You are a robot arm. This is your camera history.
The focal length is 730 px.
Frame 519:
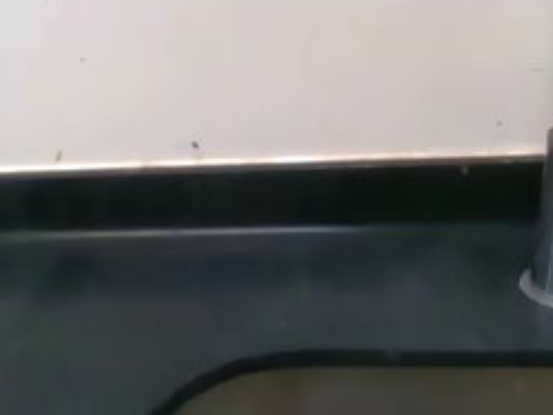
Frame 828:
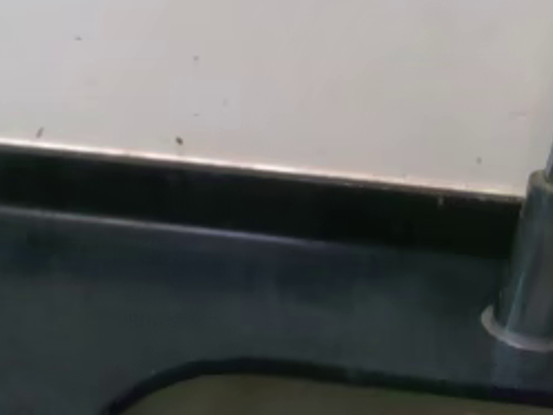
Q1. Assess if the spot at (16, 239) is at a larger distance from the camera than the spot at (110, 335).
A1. Yes.

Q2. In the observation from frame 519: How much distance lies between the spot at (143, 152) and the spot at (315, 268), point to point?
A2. They're about 14.6 cm apart.

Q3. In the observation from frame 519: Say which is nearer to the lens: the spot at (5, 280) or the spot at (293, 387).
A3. It looks like the spot at (293, 387) is nearer.

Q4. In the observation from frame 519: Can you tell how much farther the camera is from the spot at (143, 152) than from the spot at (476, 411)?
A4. I'd say 15.4 cm.

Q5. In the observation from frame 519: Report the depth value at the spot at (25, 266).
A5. The spot at (25, 266) sits about 47.7 cm away.

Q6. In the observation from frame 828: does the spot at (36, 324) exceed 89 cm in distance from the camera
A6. No.

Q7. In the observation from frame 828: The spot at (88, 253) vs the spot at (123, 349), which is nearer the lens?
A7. The spot at (123, 349) is closest.

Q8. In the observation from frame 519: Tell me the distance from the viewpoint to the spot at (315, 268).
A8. Roughly 45.0 cm.

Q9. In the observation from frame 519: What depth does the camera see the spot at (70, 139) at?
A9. Roughly 49.9 cm from the viewpoint.

